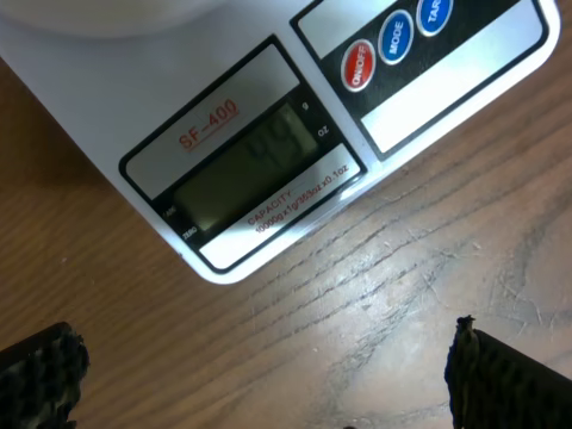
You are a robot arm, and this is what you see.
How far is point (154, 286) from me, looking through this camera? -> 16.5 cm
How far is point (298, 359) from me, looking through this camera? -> 17.7 cm
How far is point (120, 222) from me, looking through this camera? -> 15.7 cm
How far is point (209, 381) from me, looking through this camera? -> 17.8 cm
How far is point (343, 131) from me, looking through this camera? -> 13.4 cm
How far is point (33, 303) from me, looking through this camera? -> 16.5 cm
